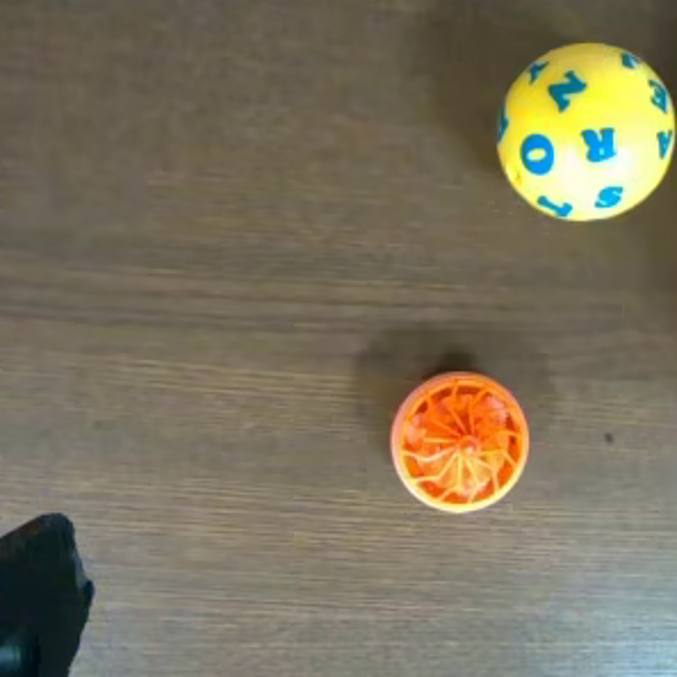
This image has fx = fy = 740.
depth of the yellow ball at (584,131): 25.2 cm
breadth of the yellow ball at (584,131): 6.1 cm
